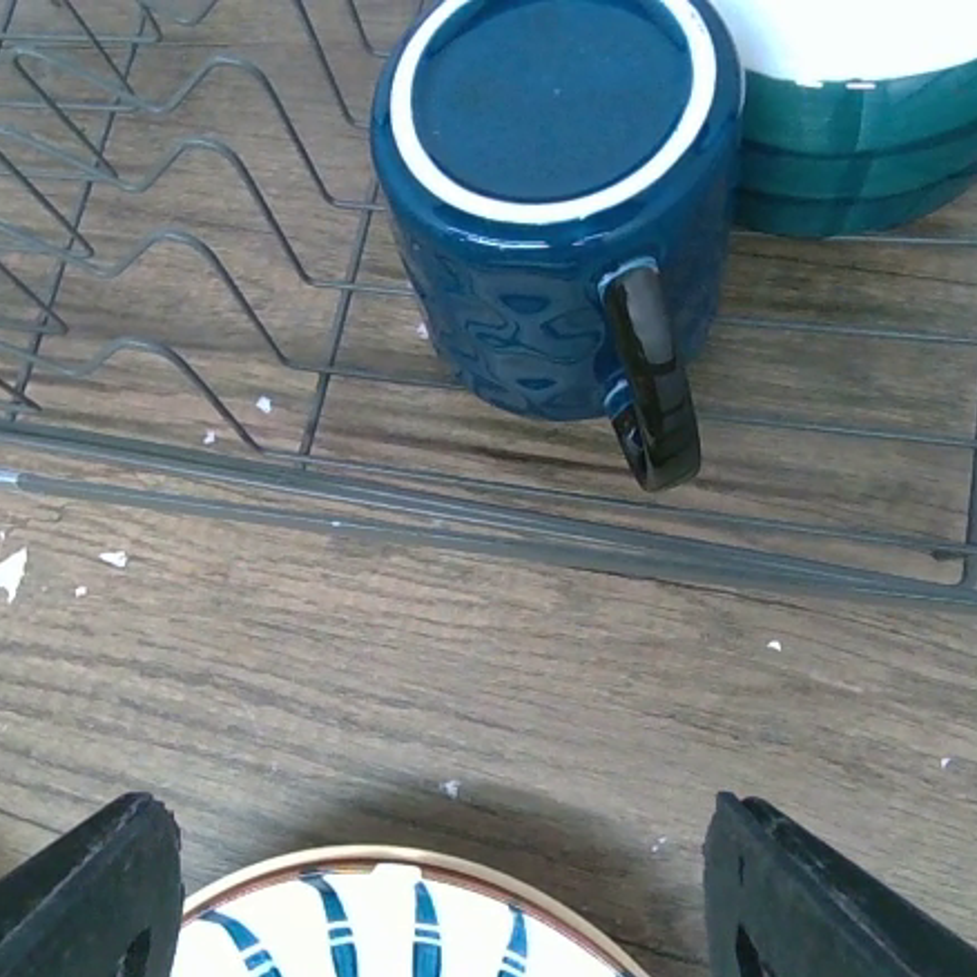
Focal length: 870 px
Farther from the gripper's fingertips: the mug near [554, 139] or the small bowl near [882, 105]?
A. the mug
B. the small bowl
B. the small bowl
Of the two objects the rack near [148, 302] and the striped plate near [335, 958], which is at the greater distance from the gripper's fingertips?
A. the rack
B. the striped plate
A. the rack
